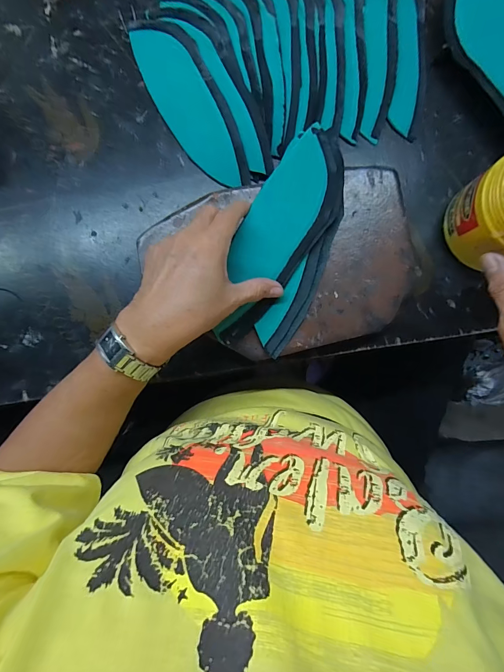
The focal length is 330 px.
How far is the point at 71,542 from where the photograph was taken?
0.625 ft

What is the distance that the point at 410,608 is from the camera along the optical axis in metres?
0.162

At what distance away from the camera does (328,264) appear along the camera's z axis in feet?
1.089

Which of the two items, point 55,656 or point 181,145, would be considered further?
point 181,145

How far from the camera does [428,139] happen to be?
355 millimetres

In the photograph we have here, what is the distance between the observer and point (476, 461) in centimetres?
55.1

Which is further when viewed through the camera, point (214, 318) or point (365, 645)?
point (214, 318)

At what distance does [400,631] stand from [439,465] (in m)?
0.508

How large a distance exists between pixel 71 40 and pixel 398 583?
565 millimetres

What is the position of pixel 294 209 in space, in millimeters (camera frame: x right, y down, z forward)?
(41, -121, 314)

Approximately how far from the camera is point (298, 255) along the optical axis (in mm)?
319

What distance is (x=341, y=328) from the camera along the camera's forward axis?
0.330m

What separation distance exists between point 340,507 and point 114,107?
44.1cm

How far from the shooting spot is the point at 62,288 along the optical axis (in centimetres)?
35.2

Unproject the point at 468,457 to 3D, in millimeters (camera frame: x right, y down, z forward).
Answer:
(367, 205, 558)

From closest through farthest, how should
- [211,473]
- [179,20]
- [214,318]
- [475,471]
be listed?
1. [211,473]
2. [214,318]
3. [179,20]
4. [475,471]

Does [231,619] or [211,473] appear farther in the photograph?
[211,473]

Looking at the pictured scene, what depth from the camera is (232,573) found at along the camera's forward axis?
165 millimetres

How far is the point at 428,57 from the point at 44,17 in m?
0.421

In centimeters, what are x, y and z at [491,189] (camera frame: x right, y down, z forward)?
(20.1, -12.2, 27.6)

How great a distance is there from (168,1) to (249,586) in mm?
532

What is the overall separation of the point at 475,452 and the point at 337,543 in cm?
49.4

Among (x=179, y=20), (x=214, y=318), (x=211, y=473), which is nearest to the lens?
(x=211, y=473)
